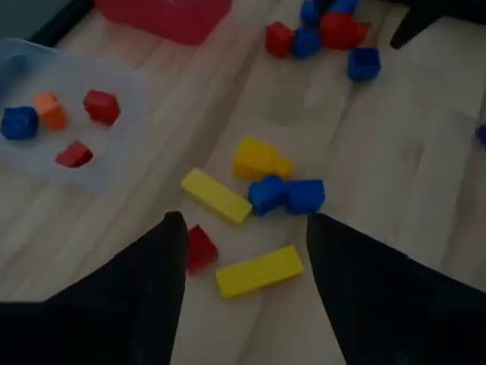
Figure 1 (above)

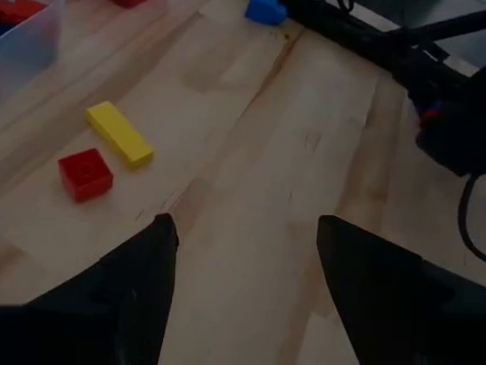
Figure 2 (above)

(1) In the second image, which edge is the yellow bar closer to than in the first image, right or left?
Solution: Left.
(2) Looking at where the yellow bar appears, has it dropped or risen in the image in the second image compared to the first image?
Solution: Risen.
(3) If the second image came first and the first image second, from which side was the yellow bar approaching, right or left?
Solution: Left.
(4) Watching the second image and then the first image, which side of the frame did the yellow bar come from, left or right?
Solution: Left.
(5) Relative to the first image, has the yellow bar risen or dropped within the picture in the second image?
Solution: Risen.
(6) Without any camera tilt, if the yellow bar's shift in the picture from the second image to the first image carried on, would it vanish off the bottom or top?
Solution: Bottom.
